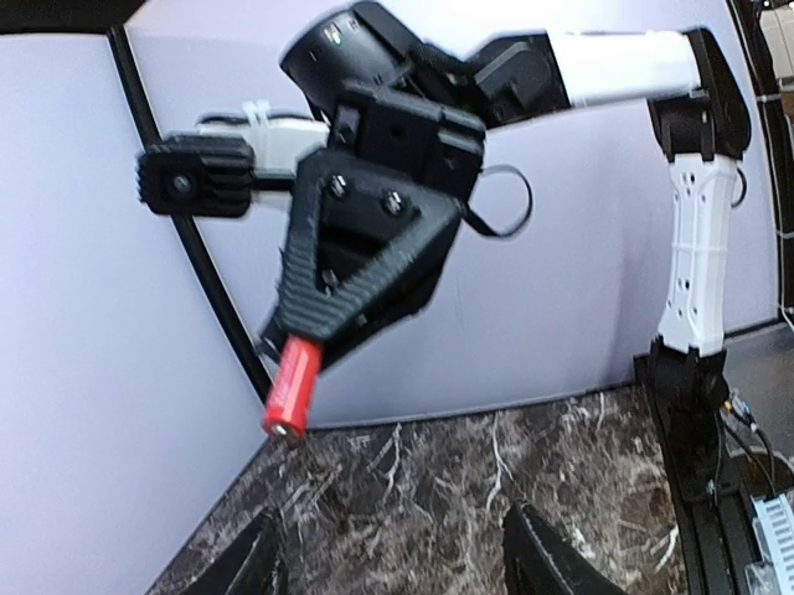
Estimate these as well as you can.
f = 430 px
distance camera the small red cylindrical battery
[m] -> The small red cylindrical battery sits 0.097 m from the camera.
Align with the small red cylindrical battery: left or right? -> Relative to my fingers, the small red cylindrical battery is on my left.
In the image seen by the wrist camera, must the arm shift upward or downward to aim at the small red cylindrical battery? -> In my own camera frame, to point at the small red cylindrical battery I have to go up.
